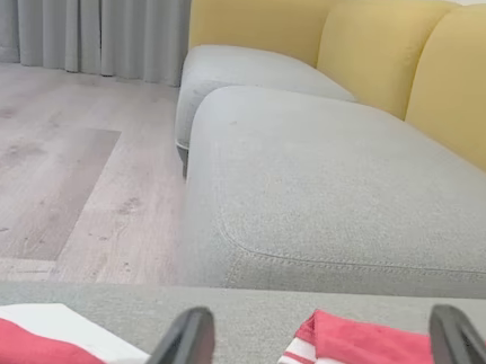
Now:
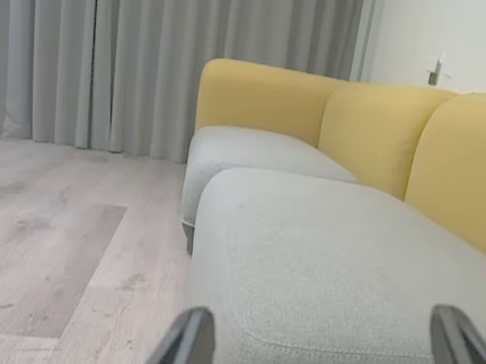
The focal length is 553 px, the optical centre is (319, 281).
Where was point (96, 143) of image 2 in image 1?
[87, 67]
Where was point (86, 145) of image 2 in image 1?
[76, 69]
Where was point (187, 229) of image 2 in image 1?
[182, 152]
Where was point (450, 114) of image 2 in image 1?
[453, 27]
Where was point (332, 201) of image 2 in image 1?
[328, 118]
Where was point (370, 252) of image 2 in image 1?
[365, 167]
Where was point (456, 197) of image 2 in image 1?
[457, 115]
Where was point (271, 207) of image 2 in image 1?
[265, 123]
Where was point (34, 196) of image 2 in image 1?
[25, 121]
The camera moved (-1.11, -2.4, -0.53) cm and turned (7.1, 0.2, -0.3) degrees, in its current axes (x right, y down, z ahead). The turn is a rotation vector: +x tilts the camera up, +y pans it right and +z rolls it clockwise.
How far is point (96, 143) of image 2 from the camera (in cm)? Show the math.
In image 1: (87, 67)
Lens distortion: small
Without the rotation = (87, 67) rotated by (-7.1, -0.2, 0.3) degrees = (95, 141)
Disparity in y = 141 - 143 = -2 px, too small to triangulate
Depth ≈ 334.6 cm
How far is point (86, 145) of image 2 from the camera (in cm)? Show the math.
In image 1: (76, 69)
Lens distortion: small
Without the rotation = (76, 69) rotated by (-7.1, -0.2, 0.3) degrees = (84, 143)
Disparity in x = 84 - 86 = -2 px, too small to triangulate
Depth ≈ 333.0 cm
